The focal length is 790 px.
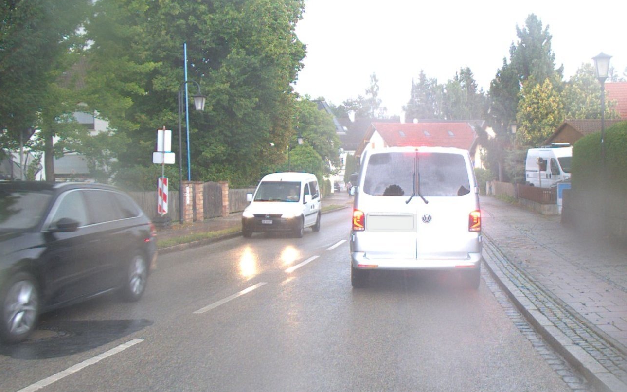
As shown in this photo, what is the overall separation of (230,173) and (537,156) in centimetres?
1525

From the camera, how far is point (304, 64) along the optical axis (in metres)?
46.8

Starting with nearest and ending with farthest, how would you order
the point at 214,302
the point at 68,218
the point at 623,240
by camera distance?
the point at 68,218, the point at 214,302, the point at 623,240

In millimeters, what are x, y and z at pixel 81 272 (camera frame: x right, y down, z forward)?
(-2458, 773, 8602)

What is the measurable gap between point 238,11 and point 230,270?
22292 mm

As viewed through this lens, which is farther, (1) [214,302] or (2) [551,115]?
(2) [551,115]

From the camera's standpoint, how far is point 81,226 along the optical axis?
8717 mm

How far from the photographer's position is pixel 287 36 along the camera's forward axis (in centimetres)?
3983

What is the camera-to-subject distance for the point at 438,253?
10.4 m

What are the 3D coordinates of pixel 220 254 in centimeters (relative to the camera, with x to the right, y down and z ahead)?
(-197, 119, 1694)

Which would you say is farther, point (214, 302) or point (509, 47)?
point (509, 47)

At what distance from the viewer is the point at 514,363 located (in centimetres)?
666

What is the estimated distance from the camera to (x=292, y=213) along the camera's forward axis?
21.9 m

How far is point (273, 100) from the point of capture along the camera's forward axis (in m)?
36.4

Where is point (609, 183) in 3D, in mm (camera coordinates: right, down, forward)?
(7028, -279, 18154)

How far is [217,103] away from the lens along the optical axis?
1260 inches

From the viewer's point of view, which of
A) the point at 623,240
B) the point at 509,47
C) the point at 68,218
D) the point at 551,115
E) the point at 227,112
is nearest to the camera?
the point at 68,218

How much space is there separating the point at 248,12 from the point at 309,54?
34.6 feet

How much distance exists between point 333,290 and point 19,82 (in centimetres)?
834

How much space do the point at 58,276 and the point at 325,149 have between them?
2506 inches

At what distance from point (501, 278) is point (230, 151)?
2419 centimetres

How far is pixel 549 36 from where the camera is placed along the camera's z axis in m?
48.5

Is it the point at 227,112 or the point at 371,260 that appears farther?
the point at 227,112
